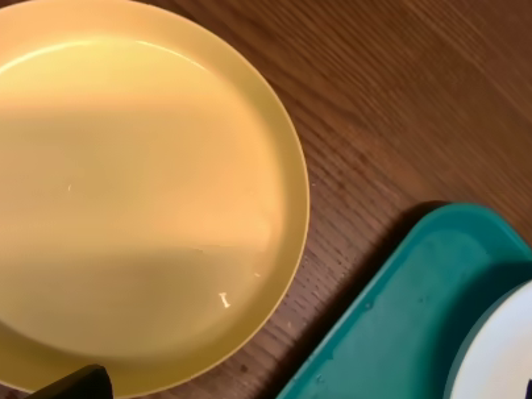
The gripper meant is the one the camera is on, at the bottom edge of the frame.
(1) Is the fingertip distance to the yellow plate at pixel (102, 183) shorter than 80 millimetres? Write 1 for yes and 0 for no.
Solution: 0
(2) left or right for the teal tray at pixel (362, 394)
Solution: right
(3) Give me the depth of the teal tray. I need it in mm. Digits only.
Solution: 248
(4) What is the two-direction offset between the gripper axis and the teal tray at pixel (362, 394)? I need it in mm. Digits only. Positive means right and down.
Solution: (26, 118)
